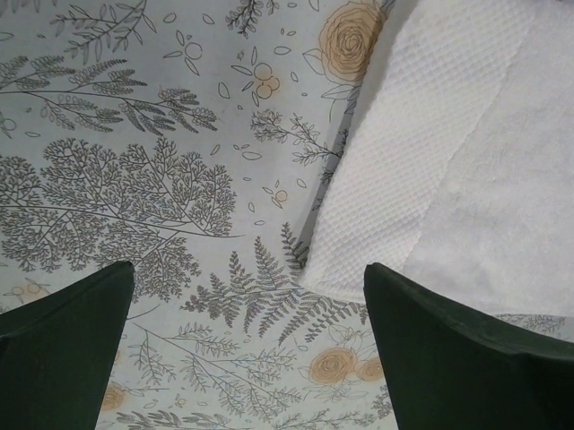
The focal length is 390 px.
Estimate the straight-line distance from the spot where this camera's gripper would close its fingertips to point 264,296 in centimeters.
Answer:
12.1

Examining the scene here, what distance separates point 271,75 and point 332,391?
0.847 feet

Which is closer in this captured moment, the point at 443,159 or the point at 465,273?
the point at 443,159

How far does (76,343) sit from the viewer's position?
9.7 cm

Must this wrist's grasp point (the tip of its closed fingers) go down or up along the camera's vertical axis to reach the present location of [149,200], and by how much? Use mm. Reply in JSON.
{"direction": "up", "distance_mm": 29}

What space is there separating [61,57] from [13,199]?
79 millimetres

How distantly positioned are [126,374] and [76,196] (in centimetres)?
13.7

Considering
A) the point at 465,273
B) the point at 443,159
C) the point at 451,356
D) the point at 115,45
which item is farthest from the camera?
the point at 465,273

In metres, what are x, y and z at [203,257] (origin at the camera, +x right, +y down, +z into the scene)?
(-0.053, 0.027, 0.238)

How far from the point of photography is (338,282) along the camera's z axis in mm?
250

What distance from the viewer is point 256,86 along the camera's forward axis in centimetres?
20.4

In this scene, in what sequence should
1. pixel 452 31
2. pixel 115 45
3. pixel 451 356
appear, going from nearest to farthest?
1. pixel 451 356
2. pixel 115 45
3. pixel 452 31

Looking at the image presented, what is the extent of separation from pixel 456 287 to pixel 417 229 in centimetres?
6.4

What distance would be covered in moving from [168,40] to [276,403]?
0.28 m

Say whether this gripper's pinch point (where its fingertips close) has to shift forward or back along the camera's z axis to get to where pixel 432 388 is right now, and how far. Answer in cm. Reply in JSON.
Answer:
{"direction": "back", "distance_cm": 5.2}

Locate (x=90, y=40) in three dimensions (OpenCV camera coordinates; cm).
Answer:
(-9.2, -8.2, 17.2)

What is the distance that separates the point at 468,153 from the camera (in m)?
0.24

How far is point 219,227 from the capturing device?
23.3cm

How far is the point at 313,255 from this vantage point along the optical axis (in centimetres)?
24.2

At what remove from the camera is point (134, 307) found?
0.787 ft

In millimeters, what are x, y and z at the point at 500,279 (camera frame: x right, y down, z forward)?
(158, 49, 299)

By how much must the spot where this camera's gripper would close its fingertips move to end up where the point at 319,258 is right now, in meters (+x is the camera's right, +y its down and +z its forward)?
(0.035, 0.006, 0.095)

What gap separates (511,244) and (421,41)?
0.17 m

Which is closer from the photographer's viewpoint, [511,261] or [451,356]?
[451,356]

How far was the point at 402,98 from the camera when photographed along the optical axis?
209mm

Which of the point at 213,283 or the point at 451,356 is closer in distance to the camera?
the point at 451,356

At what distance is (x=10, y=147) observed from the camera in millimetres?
181
